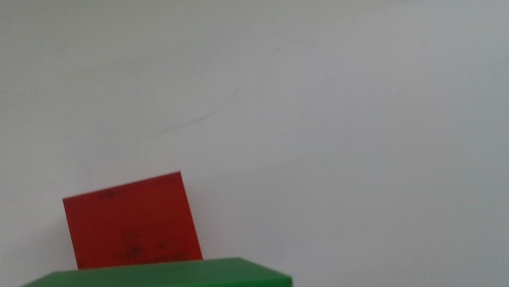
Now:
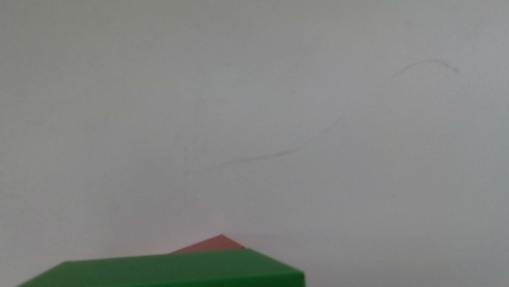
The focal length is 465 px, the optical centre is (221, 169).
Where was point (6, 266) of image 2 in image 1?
[57, 211]
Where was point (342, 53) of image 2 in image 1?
[271, 21]
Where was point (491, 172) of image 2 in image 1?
[388, 86]
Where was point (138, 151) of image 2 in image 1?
[139, 112]
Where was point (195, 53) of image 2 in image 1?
[168, 38]
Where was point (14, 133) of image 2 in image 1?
[48, 114]
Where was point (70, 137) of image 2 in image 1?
[89, 111]
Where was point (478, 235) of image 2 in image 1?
[387, 131]
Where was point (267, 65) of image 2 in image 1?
[220, 38]
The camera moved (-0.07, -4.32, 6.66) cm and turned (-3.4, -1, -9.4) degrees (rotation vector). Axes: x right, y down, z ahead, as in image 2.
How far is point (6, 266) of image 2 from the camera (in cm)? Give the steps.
Match in image 1: (57, 211)
Lens distortion: small
Without the rotation = (57, 211) rotated by (3.4, 1, 9.4) degrees = (64, 157)
Parallax in y = 157 - 266 = -109 px
Pixels from centre = 157 - 169 = -12 px
Depth = (focal length * move down - pixels from centre * move ahead) / parallax = (465 * (-4.32) - (-12) * 6.66) / (-109) = (-2008.8 - (-79.92)) / (-109) = -1928.88 / (-109) = 17.7 cm
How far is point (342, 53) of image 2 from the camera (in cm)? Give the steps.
Match in image 1: (271, 21)
Lens distortion: small
Without the rotation = (271, 21) rotated by (3.4, 1, 9.4) degrees = (307, 1)
Parallax in y = 1 - 53 = -52 px
Pixels from centre = 1 - 169 = -168 px
Depth = (focal length * move down - pixels from centre * move ahead) / parallax = (465 * (-4.32) - (-168) * 6.66) / (-52) = (-2008.8 - (-1118.88)) / (-52) = -889.92 / (-52) = 17.1 cm
